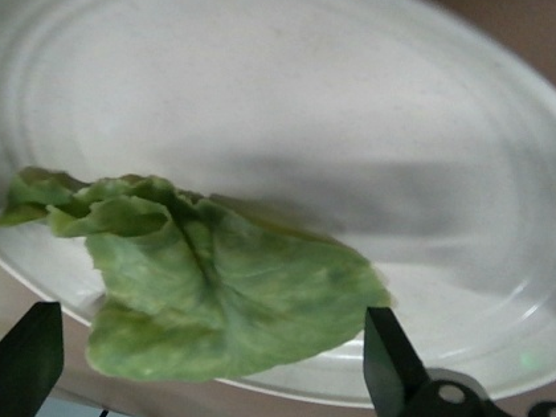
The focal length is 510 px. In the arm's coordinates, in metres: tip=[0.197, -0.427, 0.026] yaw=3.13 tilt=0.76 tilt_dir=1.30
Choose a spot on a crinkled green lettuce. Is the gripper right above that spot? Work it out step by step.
Crinkled green lettuce: at (203, 277)
Where the gripper would land: (227, 283)
Offset right in the picture ≈ -0.008 m
Offset up in the picture ≈ 0.000 m
Picture right, in the arm's axes = (cos(yaw), sin(yaw)) = (cos(3.13), sin(3.13)) = (-1.000, 0.012)
Picture up, in the arm's axes = (-sin(yaw), cos(yaw)) = (-0.012, -1.000)
Move = offset right * picture right + offset up * picture up = -0.008 * (-1.000, 0.012) + 0.000 * (-0.012, -1.000) = (0.008, 0.000) m
Goal = tip + move = (0.197, -0.427) + (0.008, 0.000) = (0.205, -0.427) m
Distance to move = sqrt(0.008^2 + 0.000^2) = 0.008 m
Lined up (within 0.02 m)? 0.008 < 0.02, so yes
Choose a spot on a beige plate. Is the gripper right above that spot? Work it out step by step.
Beige plate: at (415, 118)
Where the gripper would land: (227, 283)
Offset right in the picture ≈ 0.045 m
Offset up in the picture ≈ 0.078 m
Picture right, in the arm's axes = (cos(yaw), sin(yaw)) = (cos(3.13), sin(3.13)) = (-1.000, 0.012)
Picture up, in the arm's axes = (-sin(yaw), cos(yaw)) = (-0.012, -1.000)
Move = offset right * picture right + offset up * picture up = 0.045 * (-1.000, 0.012) + 0.078 * (-0.012, -1.000) = (-0.046, -0.077) m
Goal = tip + move = (0.197, -0.427) + (-0.046, -0.077) = (0.151, -0.504) m
Distance to move = sqrt((-0.046)^2 + (-0.077)^2) = 0.090 m
Lined up (within 0.02 m)? 0.090 >= 0.02, so no
